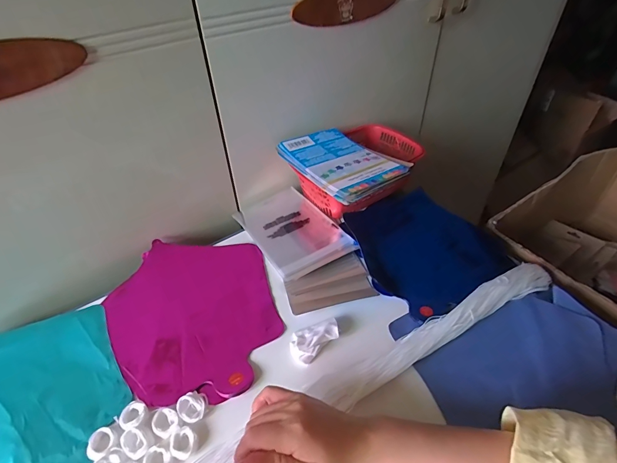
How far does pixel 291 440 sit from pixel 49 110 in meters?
0.653

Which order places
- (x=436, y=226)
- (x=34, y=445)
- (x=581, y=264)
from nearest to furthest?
(x=34, y=445)
(x=436, y=226)
(x=581, y=264)

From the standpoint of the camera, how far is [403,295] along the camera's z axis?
466mm

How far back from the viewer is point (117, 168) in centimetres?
67.0

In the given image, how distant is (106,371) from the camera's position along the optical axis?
401 mm

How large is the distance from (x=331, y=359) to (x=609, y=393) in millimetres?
299

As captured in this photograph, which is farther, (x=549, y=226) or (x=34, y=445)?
(x=549, y=226)

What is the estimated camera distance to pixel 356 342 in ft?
1.384

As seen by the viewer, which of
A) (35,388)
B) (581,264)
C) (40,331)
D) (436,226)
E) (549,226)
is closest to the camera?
(35,388)

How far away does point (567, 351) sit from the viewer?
41.5 centimetres

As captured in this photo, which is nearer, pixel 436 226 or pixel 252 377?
pixel 252 377

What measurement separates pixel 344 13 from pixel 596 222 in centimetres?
88.1

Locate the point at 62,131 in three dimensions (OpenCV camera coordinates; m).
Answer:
(-0.431, -0.176, 0.617)

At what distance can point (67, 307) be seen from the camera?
0.601 meters

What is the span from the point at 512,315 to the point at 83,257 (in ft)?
2.281

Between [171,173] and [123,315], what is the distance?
1.100 feet

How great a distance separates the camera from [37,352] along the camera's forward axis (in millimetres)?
422

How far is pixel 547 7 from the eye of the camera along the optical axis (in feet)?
2.498

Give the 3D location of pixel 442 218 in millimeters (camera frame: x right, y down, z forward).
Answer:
(216, -20, 566)

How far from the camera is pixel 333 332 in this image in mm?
413

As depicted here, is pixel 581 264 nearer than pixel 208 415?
No

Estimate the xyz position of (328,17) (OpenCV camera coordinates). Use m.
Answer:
(0.029, -0.319, 0.524)

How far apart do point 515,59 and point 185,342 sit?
973 mm
